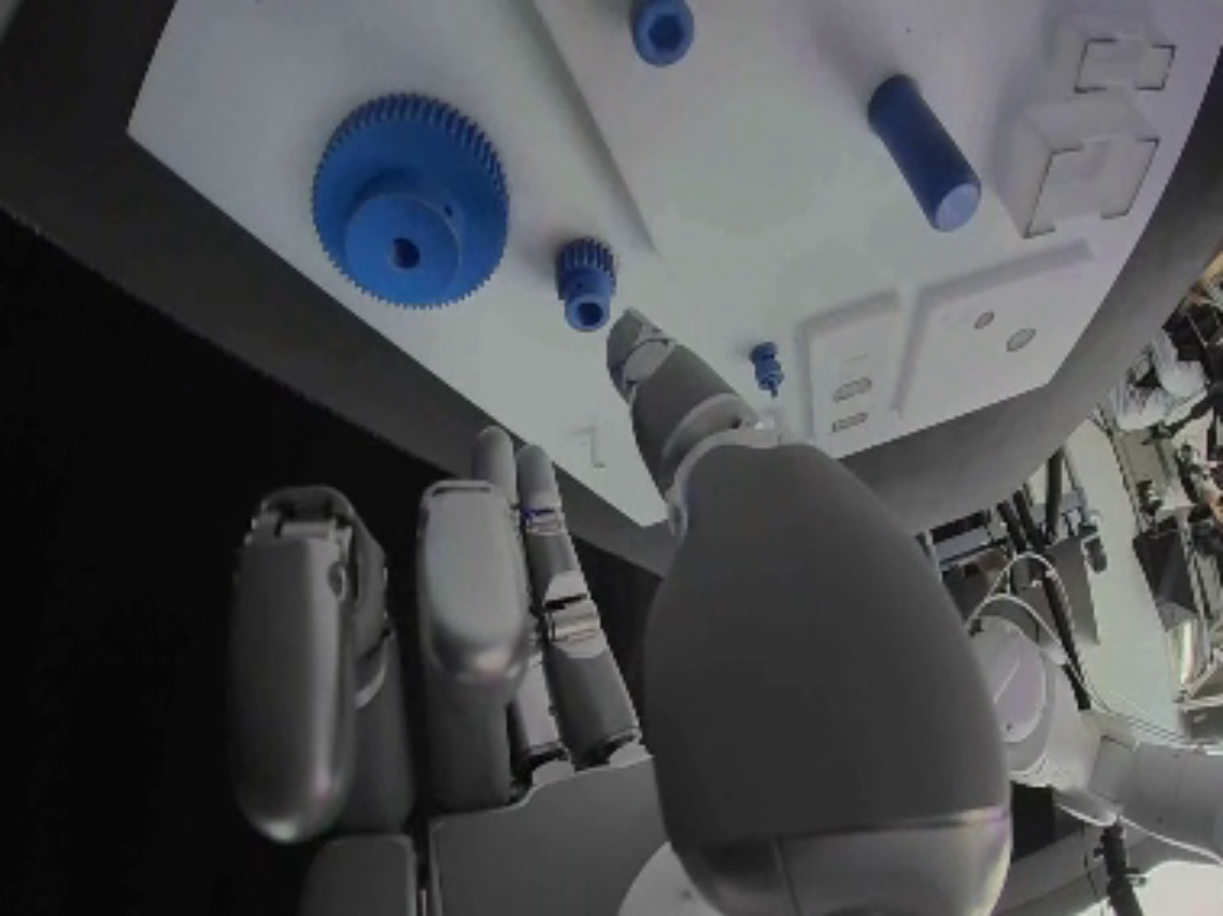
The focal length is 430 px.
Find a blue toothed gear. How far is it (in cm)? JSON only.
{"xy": [411, 201], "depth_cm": 9.3}
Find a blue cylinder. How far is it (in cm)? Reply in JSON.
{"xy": [943, 185], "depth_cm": 8.0}
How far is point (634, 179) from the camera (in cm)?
11.3
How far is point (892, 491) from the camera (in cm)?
45.4
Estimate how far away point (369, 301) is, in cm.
13.7
